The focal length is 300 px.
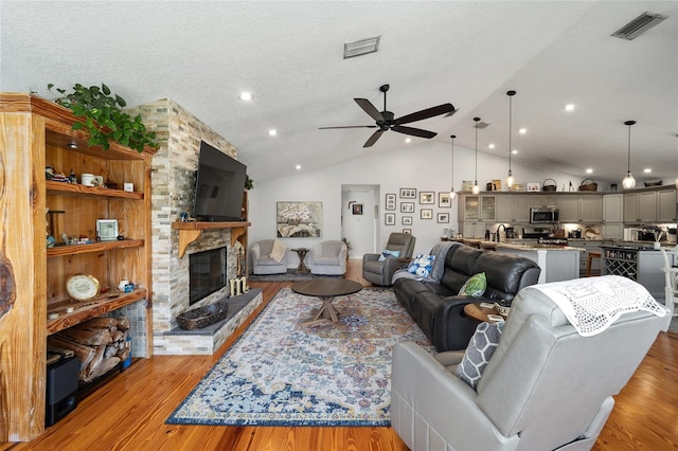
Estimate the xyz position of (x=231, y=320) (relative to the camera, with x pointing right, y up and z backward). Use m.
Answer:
(-1.20, -1.06, -3.35)

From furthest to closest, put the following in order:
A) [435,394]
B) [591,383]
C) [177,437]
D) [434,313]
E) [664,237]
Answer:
1. [664,237]
2. [434,313]
3. [177,437]
4. [435,394]
5. [591,383]

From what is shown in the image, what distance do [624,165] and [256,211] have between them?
28.1ft

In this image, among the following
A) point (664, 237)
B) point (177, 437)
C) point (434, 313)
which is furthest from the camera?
point (664, 237)

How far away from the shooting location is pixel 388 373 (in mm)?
2496

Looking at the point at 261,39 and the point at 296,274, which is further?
the point at 296,274

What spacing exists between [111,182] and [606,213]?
9.87 m

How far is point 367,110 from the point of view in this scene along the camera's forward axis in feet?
10.6

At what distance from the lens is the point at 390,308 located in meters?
4.35

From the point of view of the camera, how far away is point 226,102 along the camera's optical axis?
123 inches

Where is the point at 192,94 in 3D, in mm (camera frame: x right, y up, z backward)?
(-1380, 1230, -2818)

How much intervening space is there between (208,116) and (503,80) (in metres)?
3.90

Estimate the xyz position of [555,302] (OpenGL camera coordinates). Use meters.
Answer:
(0.70, -0.25, -0.97)

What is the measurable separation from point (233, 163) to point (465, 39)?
2.94 m

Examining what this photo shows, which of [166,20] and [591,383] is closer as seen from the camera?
[591,383]

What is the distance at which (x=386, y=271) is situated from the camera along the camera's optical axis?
566 cm

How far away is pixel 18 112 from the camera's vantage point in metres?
1.78

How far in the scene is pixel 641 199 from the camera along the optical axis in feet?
22.2

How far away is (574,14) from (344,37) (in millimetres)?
2238

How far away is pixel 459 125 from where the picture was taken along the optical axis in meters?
6.57

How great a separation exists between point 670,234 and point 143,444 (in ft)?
30.1

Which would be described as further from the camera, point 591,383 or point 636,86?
point 636,86

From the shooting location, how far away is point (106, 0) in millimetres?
1601
